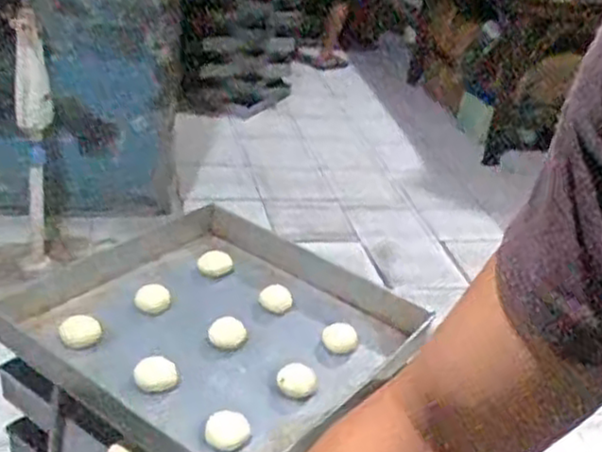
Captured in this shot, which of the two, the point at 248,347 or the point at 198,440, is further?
the point at 248,347

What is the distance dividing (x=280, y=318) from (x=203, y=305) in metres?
0.13

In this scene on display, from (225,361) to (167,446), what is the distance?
205 millimetres

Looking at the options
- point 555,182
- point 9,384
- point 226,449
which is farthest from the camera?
point 9,384

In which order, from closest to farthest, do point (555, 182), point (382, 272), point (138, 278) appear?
point (555, 182) → point (138, 278) → point (382, 272)

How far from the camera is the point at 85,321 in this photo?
106.3cm

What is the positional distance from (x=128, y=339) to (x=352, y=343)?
0.33 metres

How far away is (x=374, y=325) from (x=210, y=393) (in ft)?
0.89

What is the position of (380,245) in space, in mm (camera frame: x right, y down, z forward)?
(231, 57, 2187)

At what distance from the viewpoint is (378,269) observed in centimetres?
222.7

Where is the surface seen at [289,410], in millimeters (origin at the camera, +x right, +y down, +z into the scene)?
(-15, 247, 1003)

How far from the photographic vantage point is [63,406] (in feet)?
3.18

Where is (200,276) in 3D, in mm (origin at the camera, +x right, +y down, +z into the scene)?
(-162, 82, 1218)

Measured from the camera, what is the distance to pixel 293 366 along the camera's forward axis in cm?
103.7

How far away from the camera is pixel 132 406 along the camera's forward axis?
3.101ft

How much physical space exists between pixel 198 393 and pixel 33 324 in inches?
10.87

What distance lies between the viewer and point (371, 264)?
221.0 centimetres

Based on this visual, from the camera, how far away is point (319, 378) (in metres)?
1.04

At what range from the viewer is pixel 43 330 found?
42.88 inches

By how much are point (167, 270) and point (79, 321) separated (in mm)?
180

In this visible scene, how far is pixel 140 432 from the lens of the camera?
2.980 ft

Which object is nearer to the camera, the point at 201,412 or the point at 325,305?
the point at 201,412
